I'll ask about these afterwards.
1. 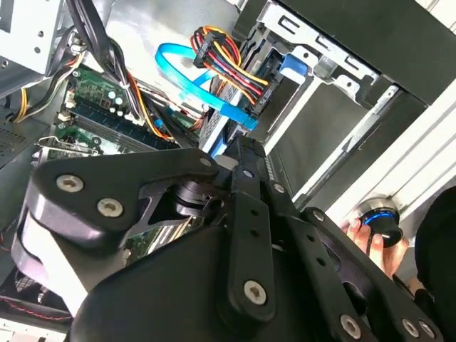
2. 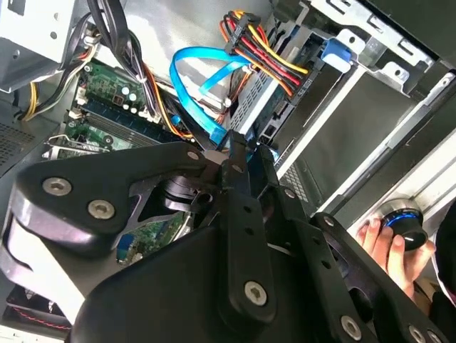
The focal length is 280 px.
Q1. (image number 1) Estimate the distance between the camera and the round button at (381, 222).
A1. It's about 423 mm away.

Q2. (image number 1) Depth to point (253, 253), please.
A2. Depth: 74 mm.

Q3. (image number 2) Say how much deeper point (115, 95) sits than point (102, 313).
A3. by 252 mm

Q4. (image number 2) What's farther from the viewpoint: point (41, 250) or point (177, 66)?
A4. Point (177, 66) is further away.

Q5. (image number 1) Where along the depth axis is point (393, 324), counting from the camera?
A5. It's roughly 77 mm from the lens.

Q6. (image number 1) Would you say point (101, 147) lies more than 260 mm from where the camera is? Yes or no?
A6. Yes

